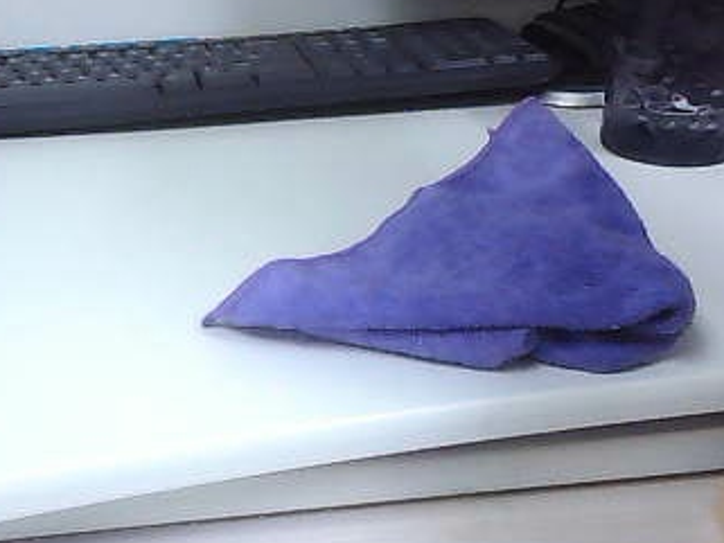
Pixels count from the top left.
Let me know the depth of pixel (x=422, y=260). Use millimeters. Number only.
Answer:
391
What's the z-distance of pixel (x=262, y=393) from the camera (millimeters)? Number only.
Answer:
360
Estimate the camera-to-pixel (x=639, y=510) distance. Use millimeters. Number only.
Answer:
398
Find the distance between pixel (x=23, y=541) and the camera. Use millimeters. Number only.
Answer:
364
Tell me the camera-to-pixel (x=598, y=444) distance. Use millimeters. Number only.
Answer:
392
